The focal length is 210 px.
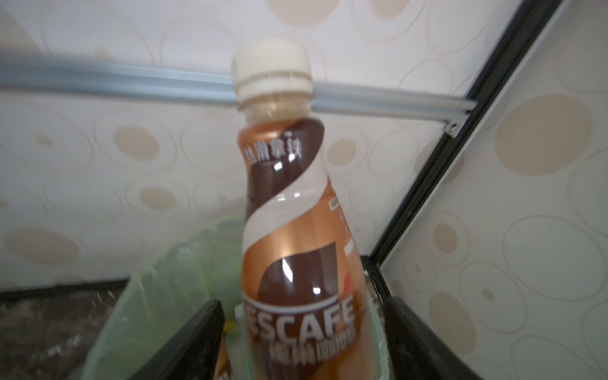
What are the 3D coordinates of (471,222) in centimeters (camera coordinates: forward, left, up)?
(39.1, -31.0, -6.0)

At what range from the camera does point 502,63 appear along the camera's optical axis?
318mm

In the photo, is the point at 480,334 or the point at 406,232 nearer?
the point at 480,334

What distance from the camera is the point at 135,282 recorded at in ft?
0.704

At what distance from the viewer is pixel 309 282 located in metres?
0.084

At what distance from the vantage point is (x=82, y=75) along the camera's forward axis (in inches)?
9.12

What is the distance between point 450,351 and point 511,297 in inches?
15.96

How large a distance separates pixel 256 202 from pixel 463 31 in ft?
1.294

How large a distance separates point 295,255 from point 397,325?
0.146 ft

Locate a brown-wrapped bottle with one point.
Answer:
(296, 230)

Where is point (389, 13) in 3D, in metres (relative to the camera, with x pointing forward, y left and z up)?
(0.276, -0.111, 0.212)

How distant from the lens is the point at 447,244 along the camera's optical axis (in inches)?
17.30

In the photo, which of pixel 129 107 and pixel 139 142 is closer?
pixel 129 107

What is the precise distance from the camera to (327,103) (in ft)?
0.999

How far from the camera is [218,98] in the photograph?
0.271 meters

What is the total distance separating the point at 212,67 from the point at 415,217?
0.507 metres

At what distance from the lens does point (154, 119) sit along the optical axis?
30.6 centimetres

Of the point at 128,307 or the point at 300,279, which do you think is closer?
the point at 300,279
